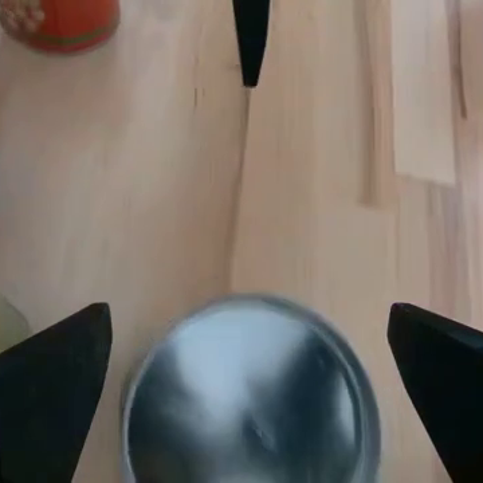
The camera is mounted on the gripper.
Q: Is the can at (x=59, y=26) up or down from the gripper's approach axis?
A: Up.
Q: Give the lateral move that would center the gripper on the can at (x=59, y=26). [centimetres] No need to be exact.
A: 9 centimetres left.
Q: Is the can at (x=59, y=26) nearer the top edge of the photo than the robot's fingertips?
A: Yep.
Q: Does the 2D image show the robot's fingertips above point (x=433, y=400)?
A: Yep.
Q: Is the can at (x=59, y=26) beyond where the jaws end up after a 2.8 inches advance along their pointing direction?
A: Yep.
